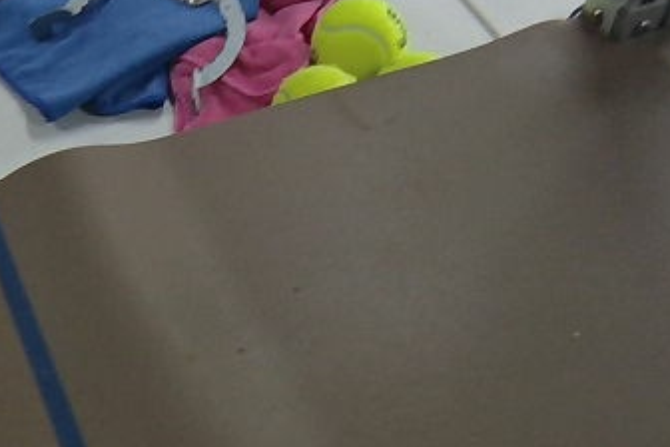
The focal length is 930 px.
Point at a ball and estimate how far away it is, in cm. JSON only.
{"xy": [361, 32], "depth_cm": 64.8}
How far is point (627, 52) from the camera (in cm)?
54.7
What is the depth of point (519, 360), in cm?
42.3
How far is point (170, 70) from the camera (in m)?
0.665
